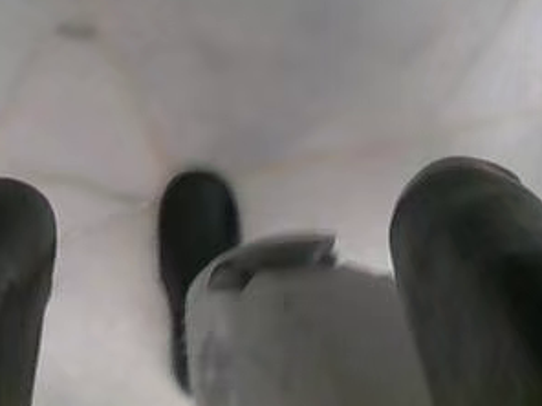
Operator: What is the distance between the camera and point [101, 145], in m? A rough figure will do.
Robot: Around 0.58 m.
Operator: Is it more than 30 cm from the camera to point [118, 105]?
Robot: Yes.
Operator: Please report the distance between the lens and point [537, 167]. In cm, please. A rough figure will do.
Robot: That's 63 cm.
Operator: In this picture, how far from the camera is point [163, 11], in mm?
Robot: 569 mm from the camera.
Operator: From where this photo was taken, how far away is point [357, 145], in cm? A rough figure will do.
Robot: 61 cm.
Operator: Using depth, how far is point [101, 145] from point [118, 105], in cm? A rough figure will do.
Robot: About 4 cm.
